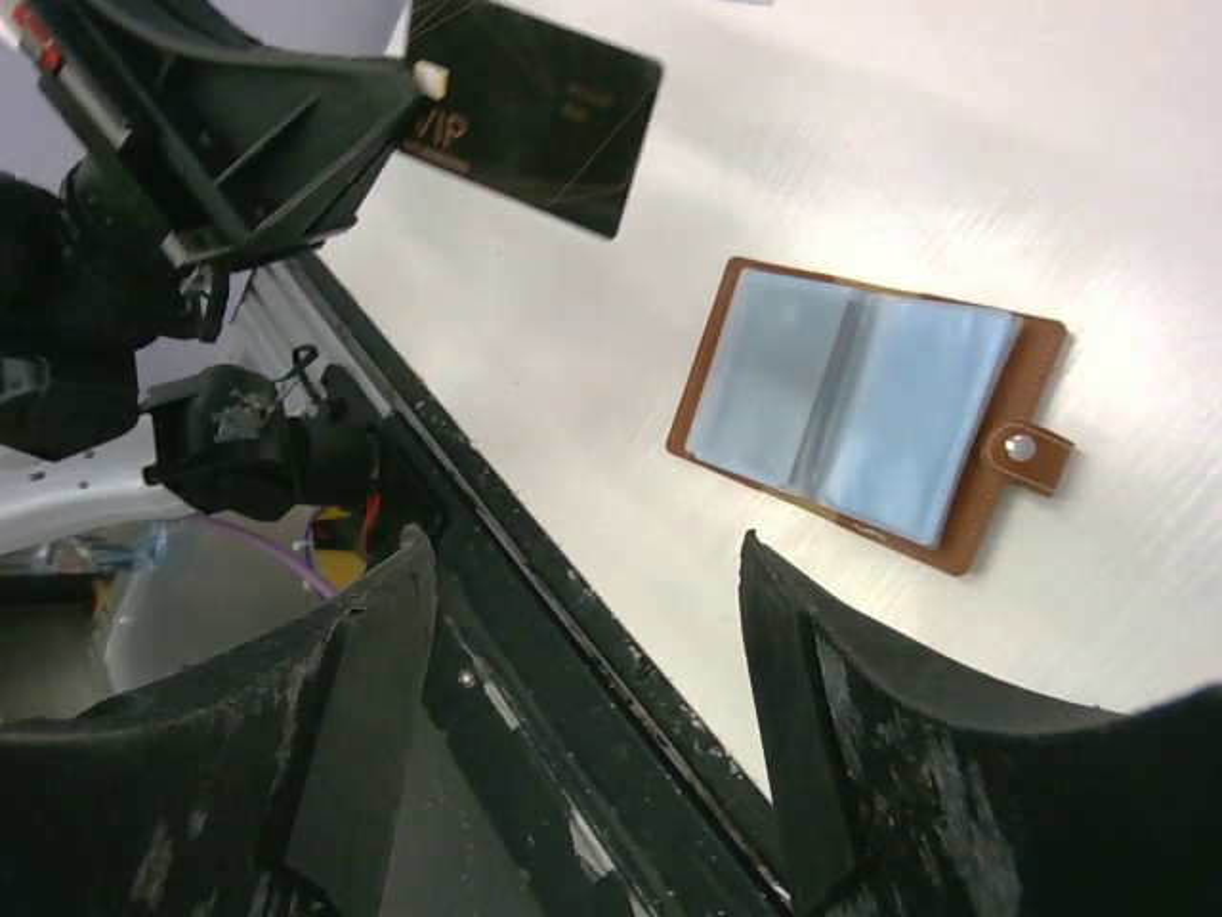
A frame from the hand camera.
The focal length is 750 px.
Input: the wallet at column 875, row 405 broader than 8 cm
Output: yep
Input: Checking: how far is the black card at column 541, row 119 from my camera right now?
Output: Somewhere near 22.7 cm.
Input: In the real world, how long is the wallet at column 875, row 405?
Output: Maybe 17.3 cm.
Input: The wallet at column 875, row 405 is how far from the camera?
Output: 31.3 cm.
